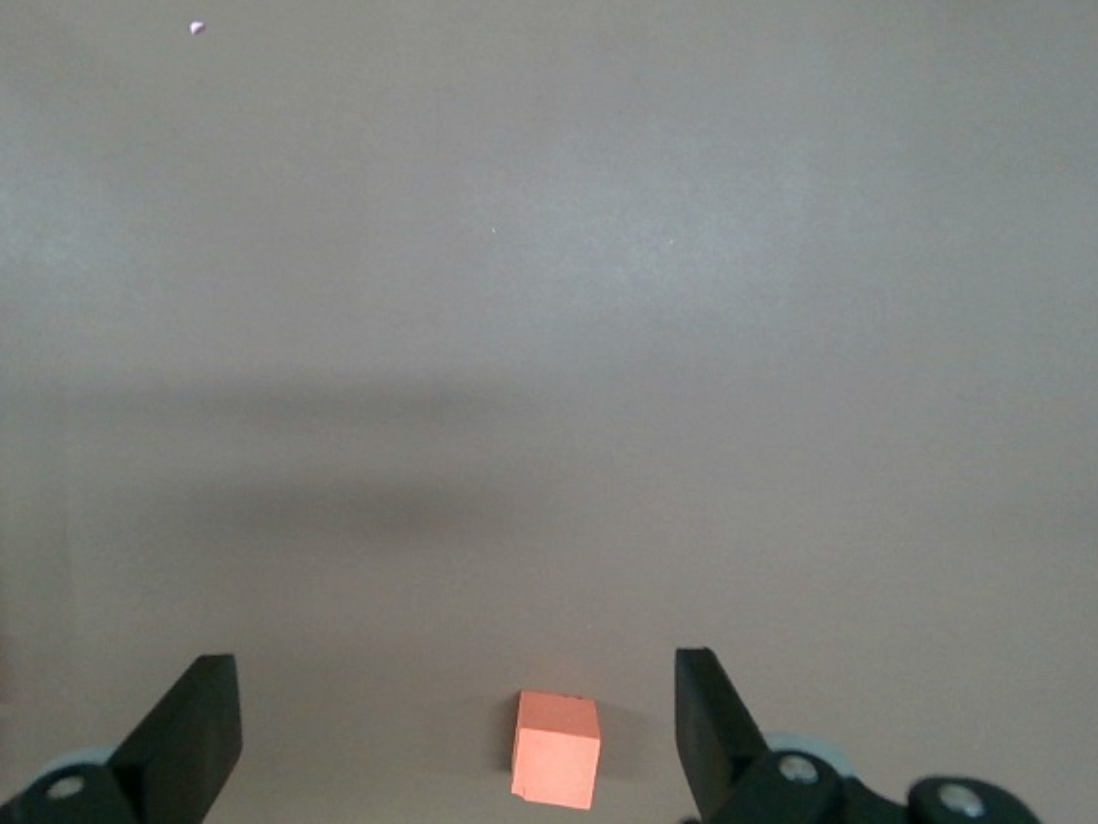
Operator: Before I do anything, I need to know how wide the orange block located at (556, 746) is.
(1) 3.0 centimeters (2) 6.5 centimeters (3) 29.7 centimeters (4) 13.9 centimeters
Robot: (2) 6.5 centimeters
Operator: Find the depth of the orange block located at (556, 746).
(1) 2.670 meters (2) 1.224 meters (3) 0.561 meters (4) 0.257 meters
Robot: (3) 0.561 meters
